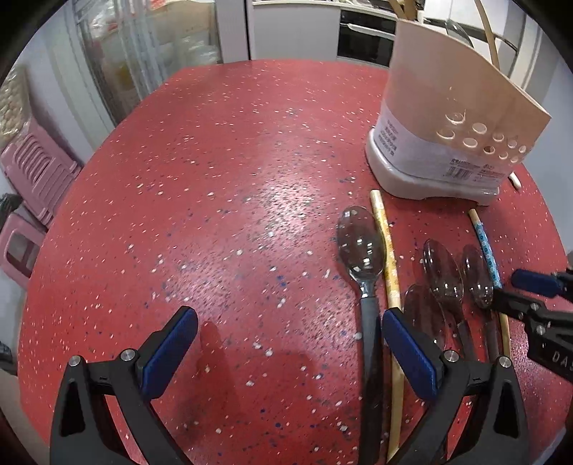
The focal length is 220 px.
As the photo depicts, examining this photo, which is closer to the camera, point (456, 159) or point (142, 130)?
point (456, 159)

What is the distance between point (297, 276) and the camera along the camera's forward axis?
9.5 centimetres

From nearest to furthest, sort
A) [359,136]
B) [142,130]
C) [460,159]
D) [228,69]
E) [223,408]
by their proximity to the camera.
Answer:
[223,408], [460,159], [359,136], [142,130], [228,69]

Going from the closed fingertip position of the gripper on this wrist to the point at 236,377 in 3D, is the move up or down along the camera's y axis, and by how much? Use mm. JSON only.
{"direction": "down", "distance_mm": 17}

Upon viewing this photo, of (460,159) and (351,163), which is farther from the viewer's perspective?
(351,163)

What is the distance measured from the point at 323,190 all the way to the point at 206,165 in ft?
0.26

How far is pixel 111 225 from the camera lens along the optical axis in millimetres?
113

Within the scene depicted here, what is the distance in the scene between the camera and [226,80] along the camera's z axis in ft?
0.75

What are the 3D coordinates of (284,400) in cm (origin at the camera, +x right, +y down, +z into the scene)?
(-0.2, 6.0, 7.0)

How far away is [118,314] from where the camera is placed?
0.09 m

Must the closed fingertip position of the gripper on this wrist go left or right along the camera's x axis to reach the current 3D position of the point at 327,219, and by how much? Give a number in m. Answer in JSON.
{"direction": "right", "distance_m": 0.020}

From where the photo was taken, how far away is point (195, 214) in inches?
4.45

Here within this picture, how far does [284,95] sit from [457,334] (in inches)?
9.42

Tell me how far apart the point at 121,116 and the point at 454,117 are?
1.04 metres

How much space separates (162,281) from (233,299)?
3.8 centimetres

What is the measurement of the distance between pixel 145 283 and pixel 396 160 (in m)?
0.15

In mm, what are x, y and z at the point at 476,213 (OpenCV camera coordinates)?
(127, -21, 108)

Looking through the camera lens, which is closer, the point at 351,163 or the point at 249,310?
the point at 249,310

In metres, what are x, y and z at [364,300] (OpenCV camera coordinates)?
(0.031, 0.023, 0.084)

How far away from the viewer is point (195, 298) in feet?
0.30

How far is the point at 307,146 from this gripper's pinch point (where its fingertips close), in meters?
0.10

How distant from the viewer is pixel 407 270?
94 millimetres

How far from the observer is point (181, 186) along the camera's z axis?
125 millimetres

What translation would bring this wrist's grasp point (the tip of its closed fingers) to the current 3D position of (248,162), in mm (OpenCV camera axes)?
(-25, -87, 1)

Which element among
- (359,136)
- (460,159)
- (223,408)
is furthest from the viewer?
(359,136)

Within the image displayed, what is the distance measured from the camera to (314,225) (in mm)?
107

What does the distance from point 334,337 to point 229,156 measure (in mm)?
125
